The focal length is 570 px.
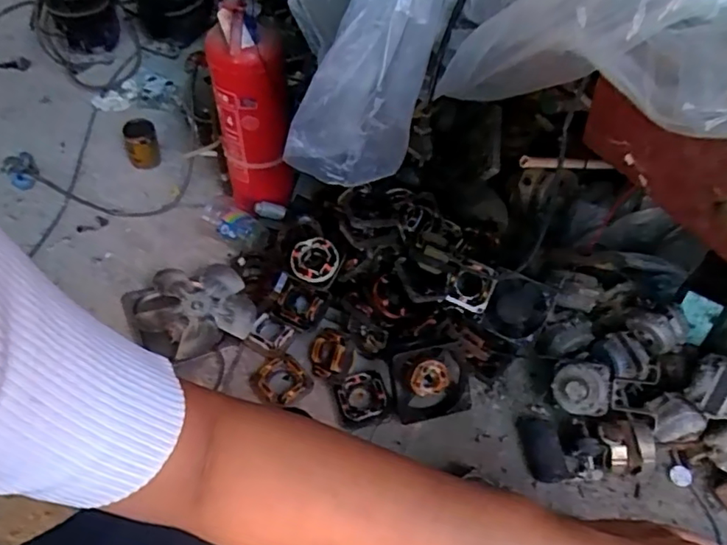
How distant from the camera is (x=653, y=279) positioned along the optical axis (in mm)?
981

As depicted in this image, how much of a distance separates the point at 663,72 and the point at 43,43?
4.747 feet

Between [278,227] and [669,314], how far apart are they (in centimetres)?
70.5

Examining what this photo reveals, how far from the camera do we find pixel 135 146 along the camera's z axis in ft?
3.877

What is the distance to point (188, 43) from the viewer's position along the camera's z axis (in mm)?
1453

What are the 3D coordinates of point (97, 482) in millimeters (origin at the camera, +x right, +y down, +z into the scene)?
(-128, 101, 274)

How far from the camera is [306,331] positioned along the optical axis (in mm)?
968

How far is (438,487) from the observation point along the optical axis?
1.025 feet

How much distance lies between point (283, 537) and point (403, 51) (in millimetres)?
432

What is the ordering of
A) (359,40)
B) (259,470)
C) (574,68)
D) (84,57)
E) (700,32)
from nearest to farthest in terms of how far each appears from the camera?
(259,470) < (700,32) < (574,68) < (359,40) < (84,57)

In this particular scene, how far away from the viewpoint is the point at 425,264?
36.33 inches

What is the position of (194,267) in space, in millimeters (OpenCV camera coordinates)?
(-321, -9, 1083)

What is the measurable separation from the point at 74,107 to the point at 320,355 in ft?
2.834

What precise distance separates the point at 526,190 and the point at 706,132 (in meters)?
0.753

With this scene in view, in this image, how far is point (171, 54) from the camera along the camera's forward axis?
1.470 meters

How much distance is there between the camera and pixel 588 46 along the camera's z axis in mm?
421

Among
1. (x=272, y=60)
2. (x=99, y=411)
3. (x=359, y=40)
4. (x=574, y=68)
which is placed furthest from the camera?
(x=272, y=60)

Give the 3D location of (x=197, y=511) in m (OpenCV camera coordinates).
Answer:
(-0.094, 0.135, 0.322)

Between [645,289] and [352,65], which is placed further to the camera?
[645,289]

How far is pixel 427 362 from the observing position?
90.2 cm

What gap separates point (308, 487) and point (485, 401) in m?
0.682

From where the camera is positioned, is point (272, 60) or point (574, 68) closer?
point (574, 68)
